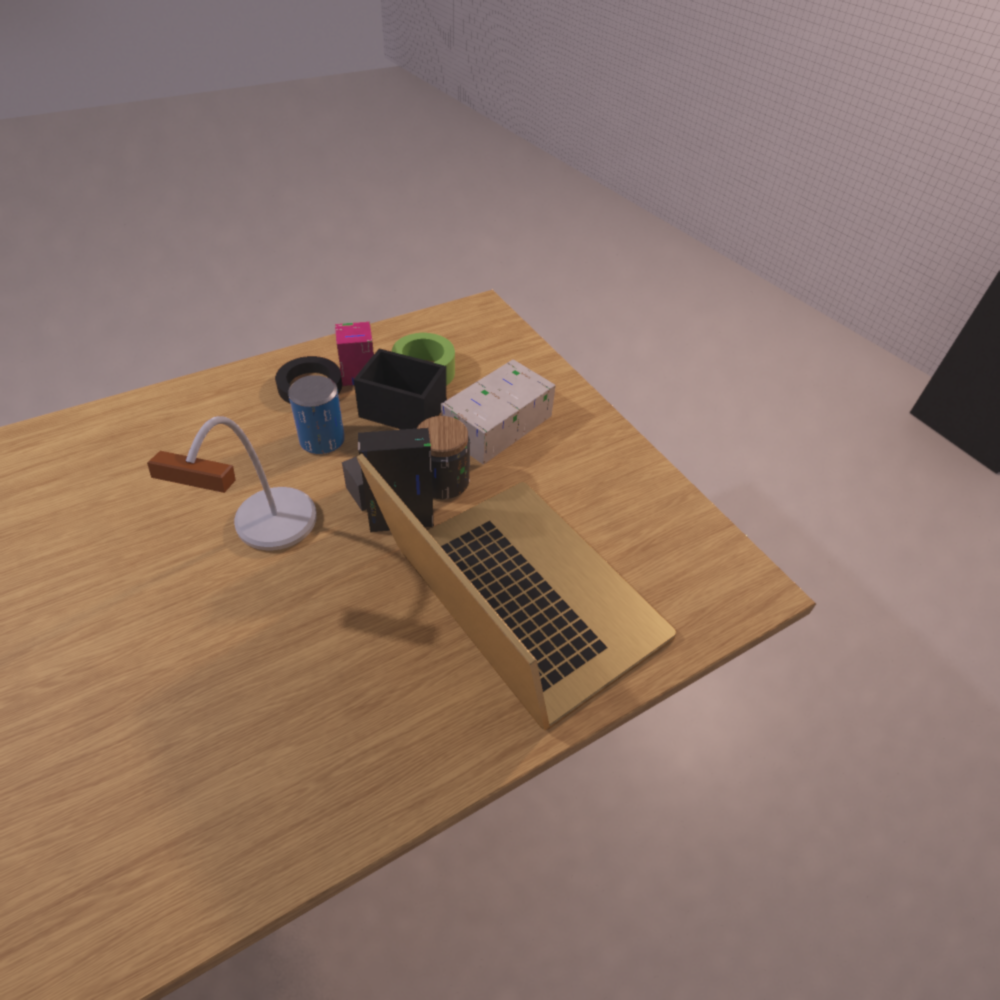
Estimate the distance from the camera to the can @ (317,414).
Answer: 1078 millimetres
Estimate the distance from the camera to the box @ (501,408).
Answer: 1136 millimetres
Estimate the distance from the camera to the surface at (199,244).
Answer: 3320 millimetres
Estimate the distance from the camera to the surface at (514,125).
Answer: 4359 millimetres
